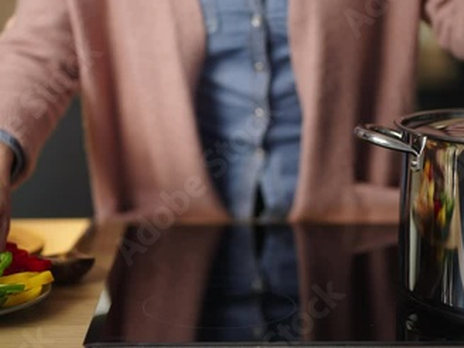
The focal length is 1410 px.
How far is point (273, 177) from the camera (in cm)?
197.1
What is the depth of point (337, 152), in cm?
195.5
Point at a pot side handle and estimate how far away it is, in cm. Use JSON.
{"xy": [384, 137], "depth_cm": 139.2}
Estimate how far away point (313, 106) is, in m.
1.92
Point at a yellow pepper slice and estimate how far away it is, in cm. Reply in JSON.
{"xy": [24, 279], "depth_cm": 142.5}
